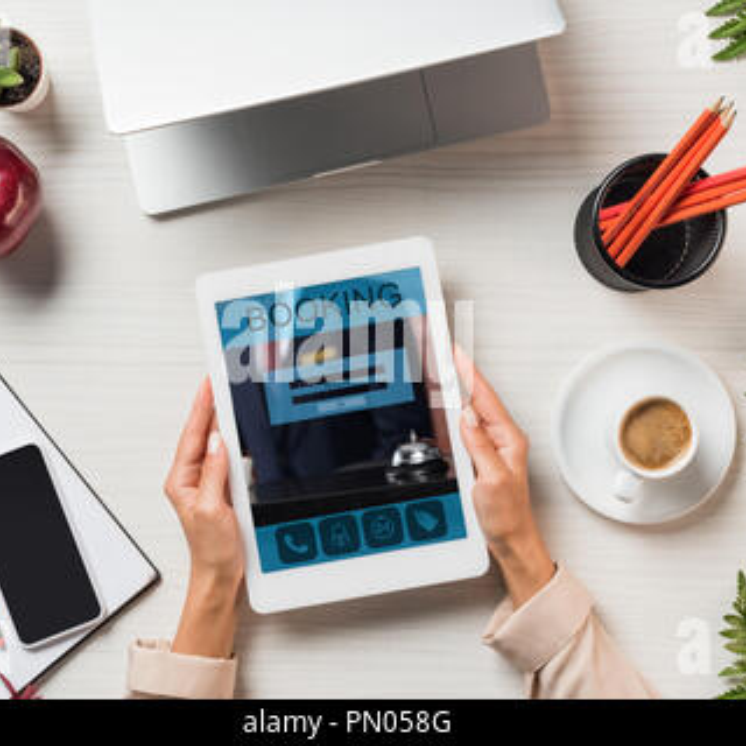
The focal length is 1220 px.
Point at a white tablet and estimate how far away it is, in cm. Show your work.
Pixel: (343, 425)
Opposite edges: (311, 257), (371, 593)
Span in pixels = √((371 − 311)² + (593 − 257)²) = 341 px
Real span ≈ 24.1 cm
Distance = focal length × real span ÷ span in pixels = 1220 × 24.1 ÷ 341 = 86.2 cm
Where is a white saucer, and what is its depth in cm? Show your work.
Pixel: (611, 399)
Opposite edges: (553, 416), (735, 441)
Span in pixels = √((735 − 553)² + (441 − 416)²) = 184 px
Real span ≈ 13.1 cm
Distance = focal length × real span ÷ span in pixels = 1220 × 13.1 ÷ 184 = 86.9 cm
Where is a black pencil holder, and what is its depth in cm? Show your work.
Pixel: (658, 248)
Opposite edges: (579, 210), (714, 262)
Span in pixels = √((714 − 579)² + (262 − 210)²) = 145 px
Real span ≈ 9.9 cm
Distance = focal length × real span ÷ span in pixels = 1220 × 9.9 ÷ 145 = 83.3 cm
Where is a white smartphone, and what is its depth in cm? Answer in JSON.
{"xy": [31, 546], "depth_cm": 87.5}
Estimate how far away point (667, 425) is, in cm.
84.5
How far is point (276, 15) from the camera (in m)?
0.720
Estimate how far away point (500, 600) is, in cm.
87.9
